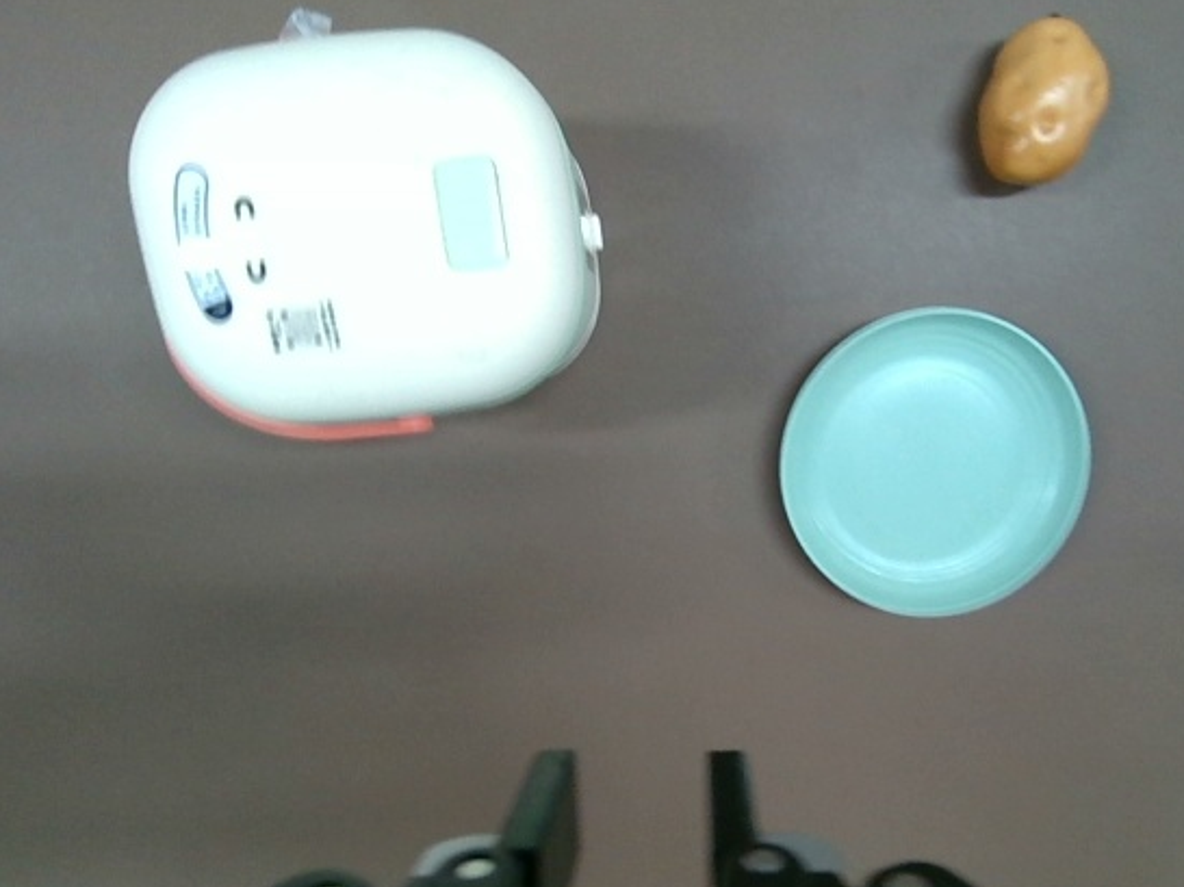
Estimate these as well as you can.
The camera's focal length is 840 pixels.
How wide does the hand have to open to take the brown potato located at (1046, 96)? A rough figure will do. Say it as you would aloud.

Sixty-five millimetres.

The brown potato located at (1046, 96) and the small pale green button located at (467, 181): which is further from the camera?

The brown potato.

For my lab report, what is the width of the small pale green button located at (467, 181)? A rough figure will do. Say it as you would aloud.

Twenty-five millimetres.

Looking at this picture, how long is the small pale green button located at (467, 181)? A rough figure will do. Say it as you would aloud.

Forty-four millimetres.

